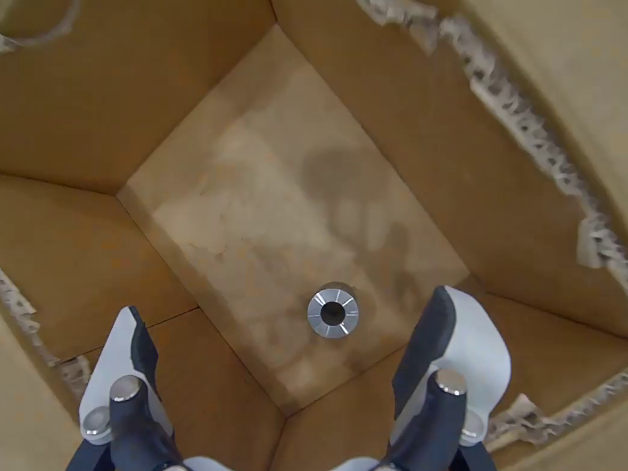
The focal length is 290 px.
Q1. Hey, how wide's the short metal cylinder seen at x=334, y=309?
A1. The physical width of the short metal cylinder seen at x=334, y=309 comes out to 3.8 cm.

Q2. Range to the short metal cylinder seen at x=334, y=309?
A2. Measured from the camera, the short metal cylinder seen at x=334, y=309 is 22.0 cm away.

